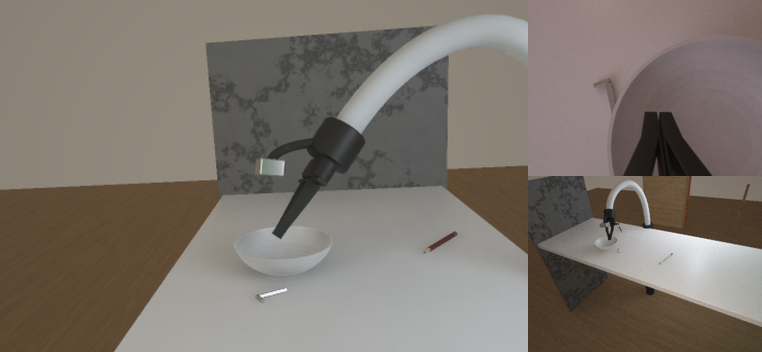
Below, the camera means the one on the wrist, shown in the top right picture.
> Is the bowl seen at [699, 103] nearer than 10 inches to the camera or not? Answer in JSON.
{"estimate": true}
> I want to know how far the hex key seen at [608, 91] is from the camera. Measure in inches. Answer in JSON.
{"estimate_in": 6.2}
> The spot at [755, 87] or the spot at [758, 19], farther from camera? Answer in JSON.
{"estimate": "spot at [758, 19]"}
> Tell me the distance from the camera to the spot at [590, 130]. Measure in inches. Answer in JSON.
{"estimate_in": 6.3}
